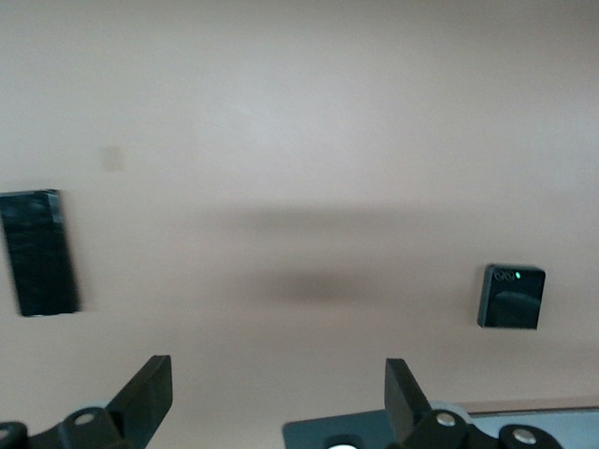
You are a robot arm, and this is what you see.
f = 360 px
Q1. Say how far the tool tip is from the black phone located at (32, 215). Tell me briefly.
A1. 0.42 m from the fingertips.

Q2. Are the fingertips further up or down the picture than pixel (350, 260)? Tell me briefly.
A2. In the picture, the fingertips appear further down.

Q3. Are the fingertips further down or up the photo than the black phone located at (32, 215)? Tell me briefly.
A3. The fingertips are further down in the photo.

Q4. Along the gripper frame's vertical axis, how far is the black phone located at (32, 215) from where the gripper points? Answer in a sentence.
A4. It's 0.05 m up.

